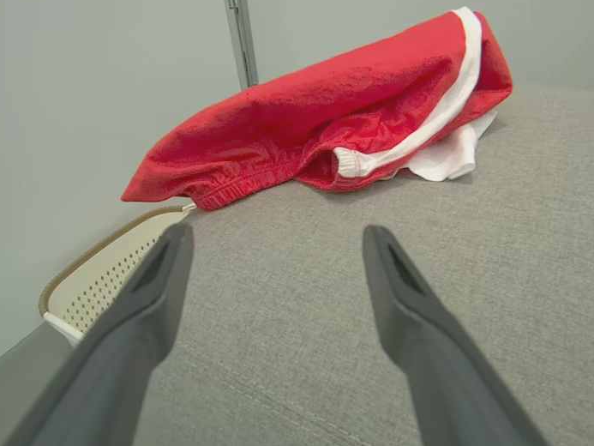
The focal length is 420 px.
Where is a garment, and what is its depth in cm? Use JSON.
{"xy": [328, 127], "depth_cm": 35.7}
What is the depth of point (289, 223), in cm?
33.0
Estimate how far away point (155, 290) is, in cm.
8.2
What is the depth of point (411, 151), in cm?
32.8
